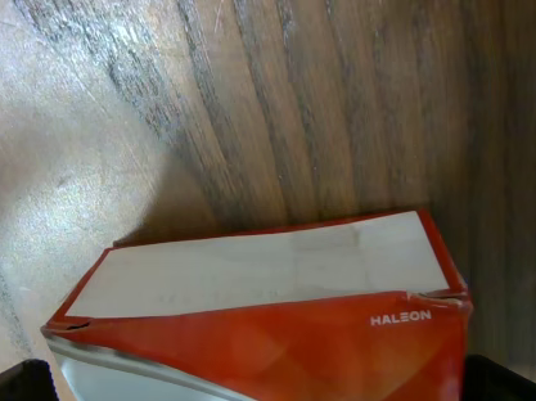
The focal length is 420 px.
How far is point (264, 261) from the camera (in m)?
0.079
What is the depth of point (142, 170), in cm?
8.6
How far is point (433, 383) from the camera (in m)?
0.067
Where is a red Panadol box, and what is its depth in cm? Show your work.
Location: (255, 320)
Edges: (45, 336), (465, 336)
Apparent size = 465 - 45 = 420 px
Actual size ≈ 7.0 cm
Distance = focal length · actual size / apparent size = 420 · 7.0 / 420 = 7.0 cm
